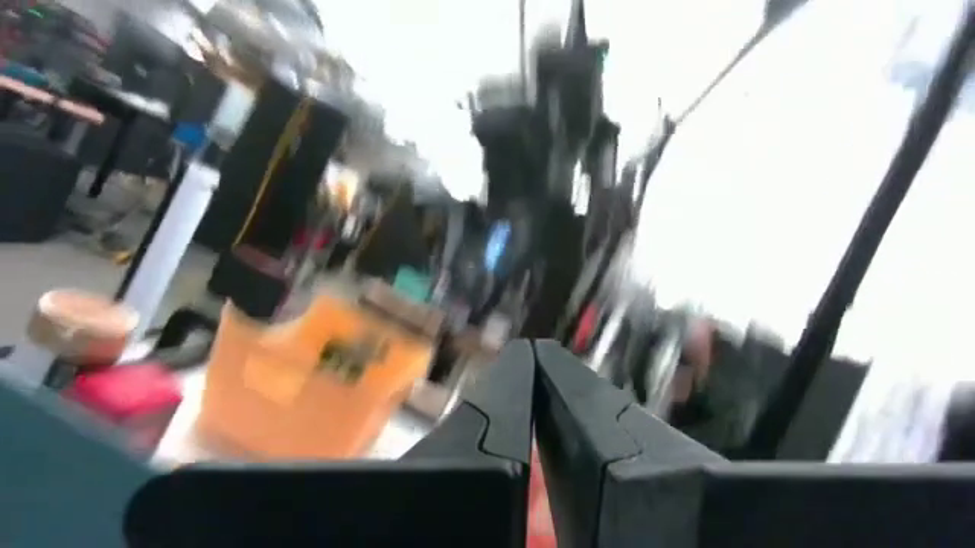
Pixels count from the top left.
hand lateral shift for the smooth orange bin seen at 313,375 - left by 17.1 cm
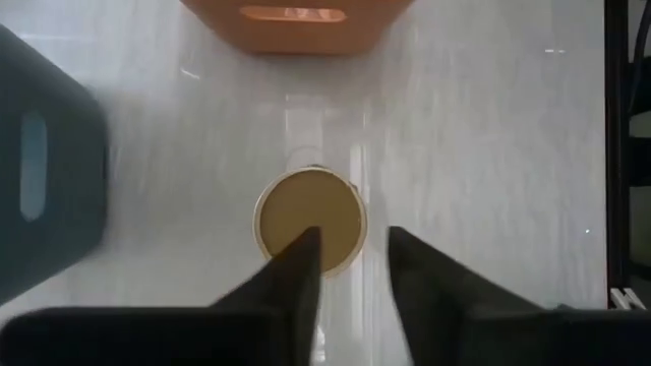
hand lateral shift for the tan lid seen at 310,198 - left by 1.9 cm
